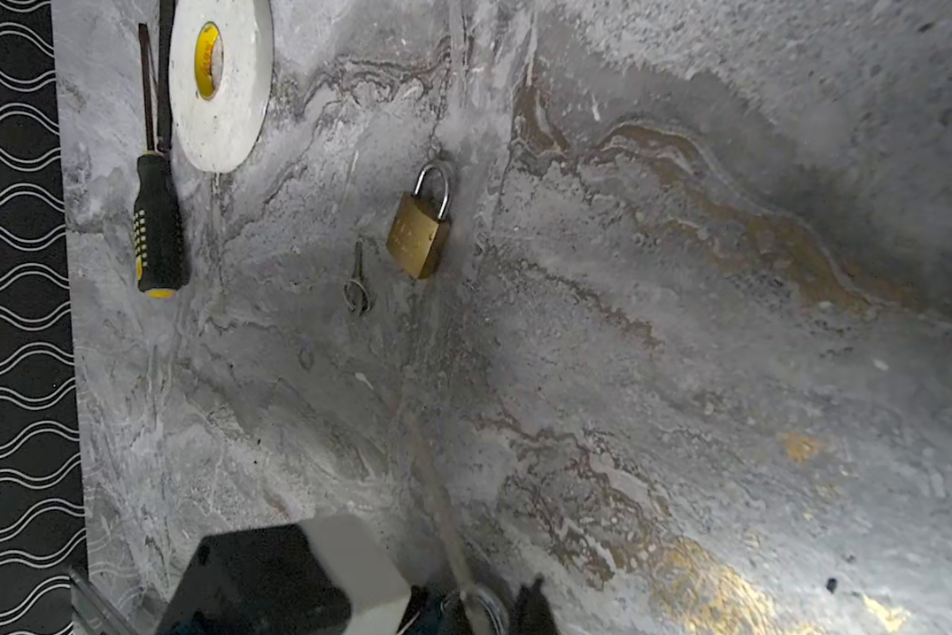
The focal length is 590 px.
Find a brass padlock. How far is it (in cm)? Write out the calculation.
Pixel: (421, 224)
Edges: (406, 274), (439, 163)
Span in pixels = sqrt((439 - 406)^2 + (274 - 163)^2) = 116 px
Actual span: about 4.3 cm
Depth = focal length * actual span / span in pixels = 590 * 4.3 / 116 = 21.9 cm
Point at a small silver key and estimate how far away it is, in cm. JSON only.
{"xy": [359, 292], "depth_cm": 27.5}
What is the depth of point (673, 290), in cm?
17.2
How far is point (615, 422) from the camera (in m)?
0.188
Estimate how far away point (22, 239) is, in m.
0.649
